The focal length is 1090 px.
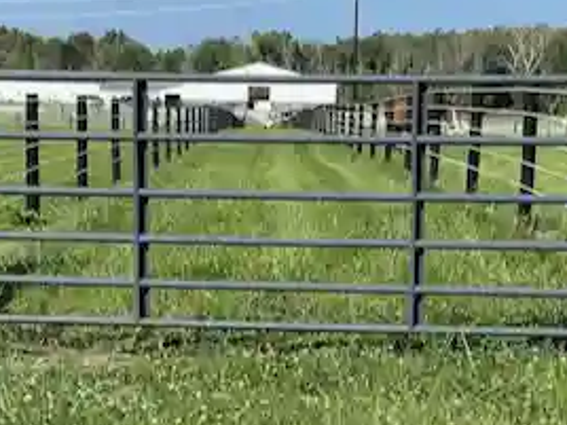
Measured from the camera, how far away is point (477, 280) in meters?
7.26

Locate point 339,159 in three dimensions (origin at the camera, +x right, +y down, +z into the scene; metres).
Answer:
(1.25, -1.19, 24.56)

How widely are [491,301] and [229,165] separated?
1476cm

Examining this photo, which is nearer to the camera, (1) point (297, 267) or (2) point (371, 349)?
(2) point (371, 349)

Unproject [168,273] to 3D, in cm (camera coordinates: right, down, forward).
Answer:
(-83, 44, 779)

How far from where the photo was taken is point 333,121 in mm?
32498

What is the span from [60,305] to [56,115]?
39695 millimetres

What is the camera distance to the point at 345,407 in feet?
15.5

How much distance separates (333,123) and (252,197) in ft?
88.2

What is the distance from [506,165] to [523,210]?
10.6m

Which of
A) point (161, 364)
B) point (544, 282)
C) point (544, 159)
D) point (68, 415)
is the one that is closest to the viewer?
point (68, 415)

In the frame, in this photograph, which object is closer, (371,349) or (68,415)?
(68,415)

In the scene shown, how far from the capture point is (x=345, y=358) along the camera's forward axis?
5.53 m

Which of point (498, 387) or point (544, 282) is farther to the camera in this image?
point (544, 282)

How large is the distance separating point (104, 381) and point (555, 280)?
11.5ft

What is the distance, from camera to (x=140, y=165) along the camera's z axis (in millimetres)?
5832

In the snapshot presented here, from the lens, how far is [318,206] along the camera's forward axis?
11.8 metres

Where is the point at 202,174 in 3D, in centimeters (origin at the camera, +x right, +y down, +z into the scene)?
(-136, -64, 1821)

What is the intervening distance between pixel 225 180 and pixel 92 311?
9773mm

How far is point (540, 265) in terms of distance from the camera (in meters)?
7.85

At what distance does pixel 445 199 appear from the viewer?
5538mm

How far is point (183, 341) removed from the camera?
6.00m

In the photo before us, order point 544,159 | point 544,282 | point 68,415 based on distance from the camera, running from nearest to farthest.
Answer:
point 68,415 → point 544,282 → point 544,159
